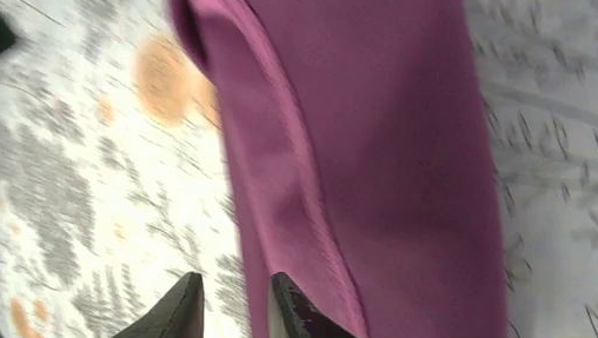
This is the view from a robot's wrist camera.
(1) Which has the larger distance to the camera, the spot at (39, 12) or the spot at (457, 262)?
Solution: The spot at (39, 12) is further.
(2) Is the distance from the camera to the spot at (425, 97) smaller than the distance from the camera to the spot at (212, 237)?
Solution: yes
(3) closer one? the spot at (456, 120) / the spot at (193, 332)
Solution: The spot at (193, 332) is closest.
(4) What depth would a depth sensor at the camera report for the spot at (288, 13)?
Solution: The depth is 16.3 centimetres.
(5) Can you estimate how far the spot at (457, 262) is from the spot at (456, 120)?
Solution: Looks like 3.9 centimetres.
